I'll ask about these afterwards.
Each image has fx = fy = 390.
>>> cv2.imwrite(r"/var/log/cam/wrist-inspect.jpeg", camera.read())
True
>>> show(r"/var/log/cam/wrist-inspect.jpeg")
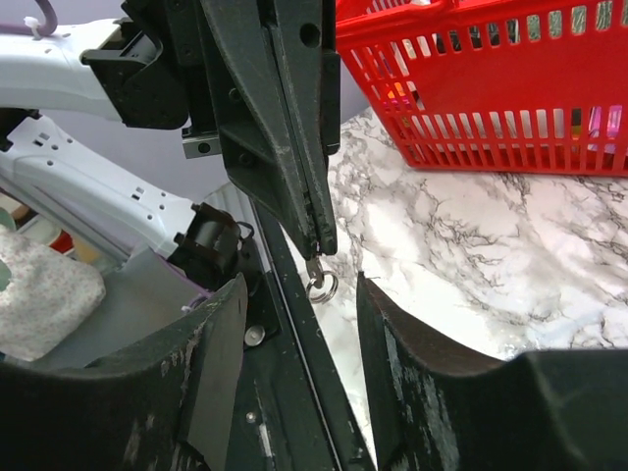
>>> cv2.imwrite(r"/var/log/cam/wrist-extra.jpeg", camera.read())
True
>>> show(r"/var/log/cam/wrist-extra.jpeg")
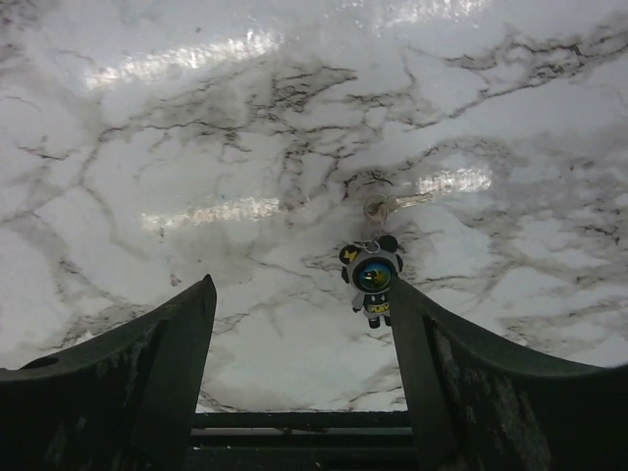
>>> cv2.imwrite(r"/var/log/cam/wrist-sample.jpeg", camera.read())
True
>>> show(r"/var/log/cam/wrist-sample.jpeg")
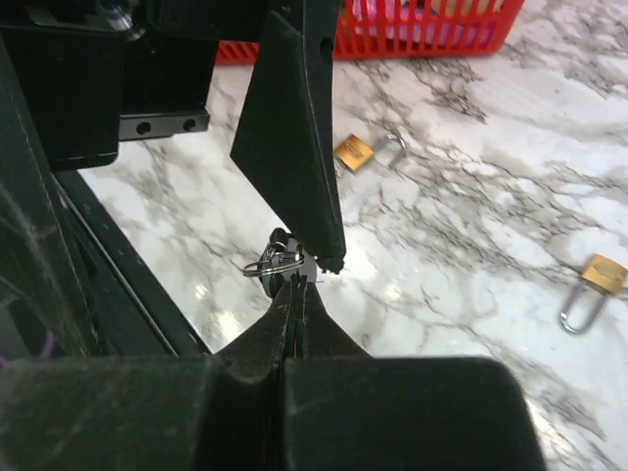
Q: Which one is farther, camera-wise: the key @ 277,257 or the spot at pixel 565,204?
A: The spot at pixel 565,204.
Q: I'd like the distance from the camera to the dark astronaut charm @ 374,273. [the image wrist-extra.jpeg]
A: 190 millimetres.
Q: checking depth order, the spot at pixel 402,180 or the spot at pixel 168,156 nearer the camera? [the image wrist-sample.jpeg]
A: The spot at pixel 402,180.
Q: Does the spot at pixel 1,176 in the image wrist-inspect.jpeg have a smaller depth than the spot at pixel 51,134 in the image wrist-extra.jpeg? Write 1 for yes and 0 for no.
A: 0
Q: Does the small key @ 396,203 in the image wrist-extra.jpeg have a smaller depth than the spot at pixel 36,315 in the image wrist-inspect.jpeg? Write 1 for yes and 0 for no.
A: 1
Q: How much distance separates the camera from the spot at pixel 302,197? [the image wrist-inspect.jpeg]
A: 136 millimetres.
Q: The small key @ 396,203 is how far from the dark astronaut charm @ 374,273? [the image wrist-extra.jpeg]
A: 38 millimetres.
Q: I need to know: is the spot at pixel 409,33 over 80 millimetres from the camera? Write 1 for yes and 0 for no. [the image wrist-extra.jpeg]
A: 1
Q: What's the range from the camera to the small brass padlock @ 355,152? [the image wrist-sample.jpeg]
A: 420 millimetres.
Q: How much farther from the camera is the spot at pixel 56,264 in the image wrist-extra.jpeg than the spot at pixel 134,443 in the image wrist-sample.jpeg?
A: 207 millimetres.
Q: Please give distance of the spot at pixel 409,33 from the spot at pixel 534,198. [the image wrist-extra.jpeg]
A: 98 millimetres.
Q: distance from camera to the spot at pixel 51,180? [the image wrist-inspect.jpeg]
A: 400 millimetres.
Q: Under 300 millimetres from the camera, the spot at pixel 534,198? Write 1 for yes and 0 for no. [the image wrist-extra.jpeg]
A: 1
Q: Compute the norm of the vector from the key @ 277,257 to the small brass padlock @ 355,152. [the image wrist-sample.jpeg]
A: 290 millimetres.
